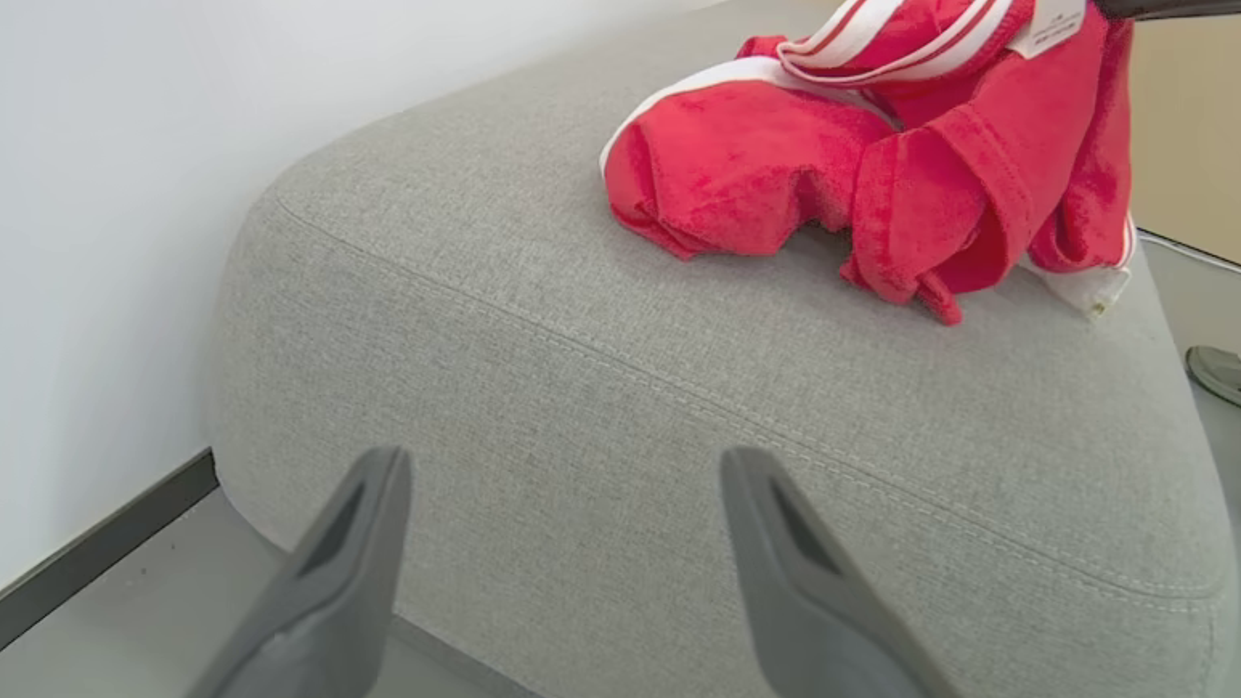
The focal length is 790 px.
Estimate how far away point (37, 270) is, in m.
0.412
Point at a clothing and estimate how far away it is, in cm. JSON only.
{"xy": [887, 143], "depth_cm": 33.7}
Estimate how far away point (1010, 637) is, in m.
0.302
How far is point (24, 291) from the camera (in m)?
0.411
